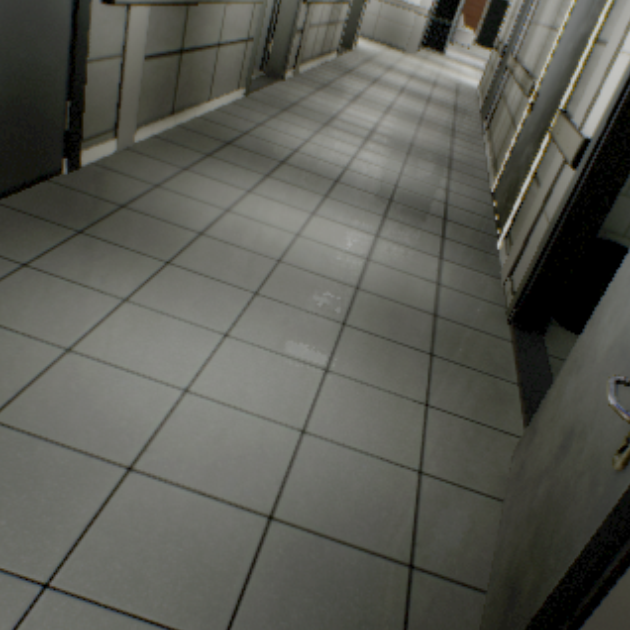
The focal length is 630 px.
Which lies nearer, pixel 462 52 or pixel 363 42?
pixel 363 42

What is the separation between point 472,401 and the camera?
3.08m

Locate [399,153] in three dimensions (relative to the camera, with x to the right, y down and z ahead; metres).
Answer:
(0.96, -1.79, 7.28)

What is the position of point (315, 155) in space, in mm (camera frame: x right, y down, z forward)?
(20, -1495, 6204)

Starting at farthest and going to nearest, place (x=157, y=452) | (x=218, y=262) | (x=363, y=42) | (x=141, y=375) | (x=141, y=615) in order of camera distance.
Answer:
(x=363, y=42) → (x=218, y=262) → (x=141, y=375) → (x=157, y=452) → (x=141, y=615)

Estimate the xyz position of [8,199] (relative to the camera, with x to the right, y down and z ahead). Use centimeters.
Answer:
(-168, -62, 363)

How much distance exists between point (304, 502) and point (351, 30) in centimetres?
1368

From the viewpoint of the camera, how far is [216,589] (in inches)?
70.9

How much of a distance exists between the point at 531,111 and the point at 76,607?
19.4 feet

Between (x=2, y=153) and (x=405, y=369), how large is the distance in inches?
93.7

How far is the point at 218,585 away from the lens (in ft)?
5.95

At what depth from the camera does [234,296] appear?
11.0 feet

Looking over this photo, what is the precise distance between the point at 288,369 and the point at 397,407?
53 centimetres

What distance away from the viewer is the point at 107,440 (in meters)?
2.21

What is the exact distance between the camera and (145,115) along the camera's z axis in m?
5.11

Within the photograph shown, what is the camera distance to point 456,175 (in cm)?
716

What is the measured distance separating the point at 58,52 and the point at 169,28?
1.57 m

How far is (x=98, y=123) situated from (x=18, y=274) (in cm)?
178

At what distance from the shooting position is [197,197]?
4427mm

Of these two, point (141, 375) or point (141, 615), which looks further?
point (141, 375)

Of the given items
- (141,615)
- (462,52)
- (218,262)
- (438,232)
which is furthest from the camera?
(462,52)

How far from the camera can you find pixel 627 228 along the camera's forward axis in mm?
4256

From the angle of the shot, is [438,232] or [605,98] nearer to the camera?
[605,98]
